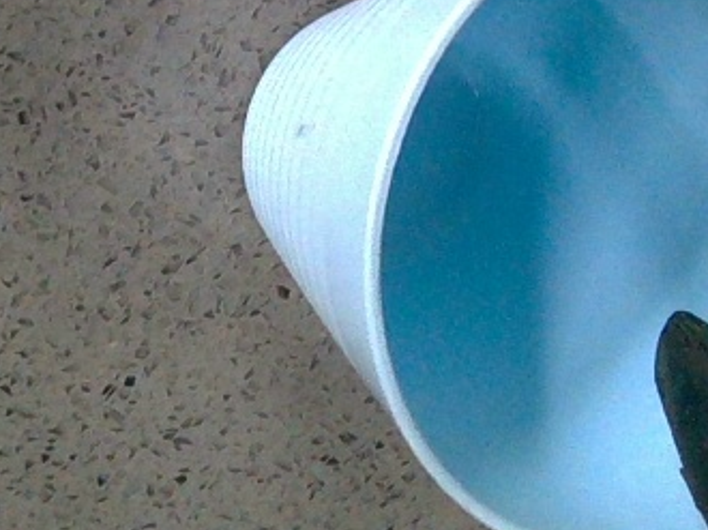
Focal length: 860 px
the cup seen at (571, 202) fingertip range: 7.6 centimetres
